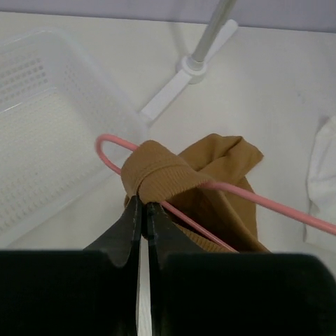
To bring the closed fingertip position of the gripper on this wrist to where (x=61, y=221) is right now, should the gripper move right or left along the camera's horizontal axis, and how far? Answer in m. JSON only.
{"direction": "left", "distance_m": 0.152}

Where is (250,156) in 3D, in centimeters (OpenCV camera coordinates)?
(15.4, -2.0, 52.0)

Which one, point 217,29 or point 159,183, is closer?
point 159,183

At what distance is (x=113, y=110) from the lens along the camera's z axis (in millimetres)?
414

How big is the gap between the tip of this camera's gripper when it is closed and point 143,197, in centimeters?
1.5

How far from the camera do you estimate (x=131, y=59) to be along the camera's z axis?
0.56 meters

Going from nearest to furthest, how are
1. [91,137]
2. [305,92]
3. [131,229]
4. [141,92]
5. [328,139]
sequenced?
[131,229]
[91,137]
[141,92]
[328,139]
[305,92]

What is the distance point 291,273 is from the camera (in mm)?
34

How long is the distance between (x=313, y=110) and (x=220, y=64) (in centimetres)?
23.3

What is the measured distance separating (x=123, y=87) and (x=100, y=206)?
0.24m

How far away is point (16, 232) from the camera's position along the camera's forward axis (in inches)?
11.67

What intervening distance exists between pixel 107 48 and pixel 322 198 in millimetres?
524

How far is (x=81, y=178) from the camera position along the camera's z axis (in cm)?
43.8

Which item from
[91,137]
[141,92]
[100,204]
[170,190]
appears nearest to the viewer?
[170,190]

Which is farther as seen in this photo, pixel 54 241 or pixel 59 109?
pixel 59 109

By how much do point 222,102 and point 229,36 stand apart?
183mm

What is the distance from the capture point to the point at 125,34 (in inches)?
23.20

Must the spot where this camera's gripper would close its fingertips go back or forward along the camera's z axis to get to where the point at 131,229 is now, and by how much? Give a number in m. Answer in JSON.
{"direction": "back", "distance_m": 0.051}

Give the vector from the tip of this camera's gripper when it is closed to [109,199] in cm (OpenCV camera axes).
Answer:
(-8.4, 3.0, 29.1)

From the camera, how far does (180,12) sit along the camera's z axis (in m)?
0.62

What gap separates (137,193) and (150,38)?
1.811ft

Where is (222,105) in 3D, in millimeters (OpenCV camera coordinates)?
(111, -130, 575)

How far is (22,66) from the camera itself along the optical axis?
0.43 metres

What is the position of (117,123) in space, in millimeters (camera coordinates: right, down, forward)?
(-79, -70, 421)

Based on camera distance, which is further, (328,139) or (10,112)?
(328,139)

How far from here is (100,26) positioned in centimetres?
58.1
